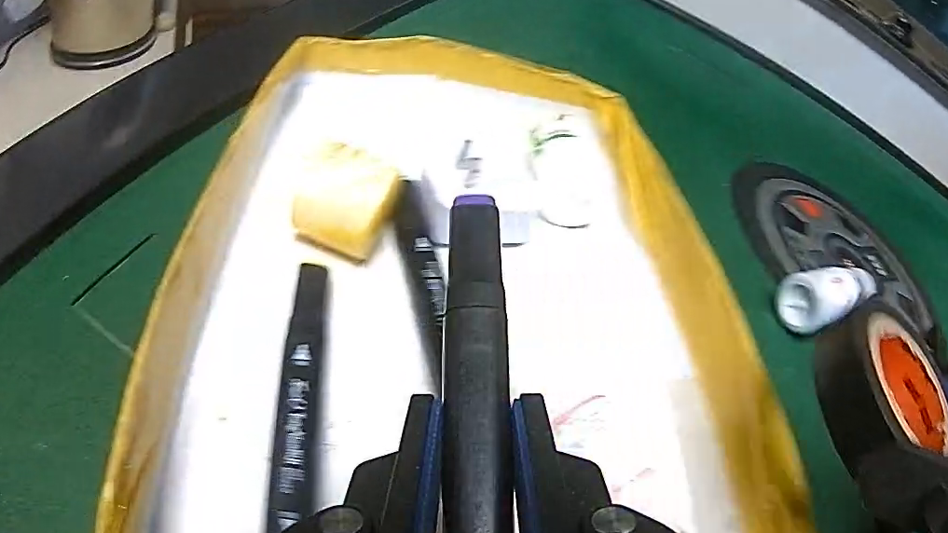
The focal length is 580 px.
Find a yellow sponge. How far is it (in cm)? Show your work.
Location: (342, 203)
Edges: (322, 249), (364, 149)
Apparent span = √((364 − 322)² + (249 − 149)²) = 108 px
True span ≈ 3.9 cm
Distance from the camera = focal length × true span ÷ apparent span = 580 × 3.9 ÷ 108 = 20.9 cm
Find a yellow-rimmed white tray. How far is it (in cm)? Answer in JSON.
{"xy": [698, 256], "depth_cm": 21.4}
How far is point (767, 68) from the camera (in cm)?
63.0
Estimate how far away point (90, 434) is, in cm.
13.8
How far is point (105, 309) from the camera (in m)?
0.167
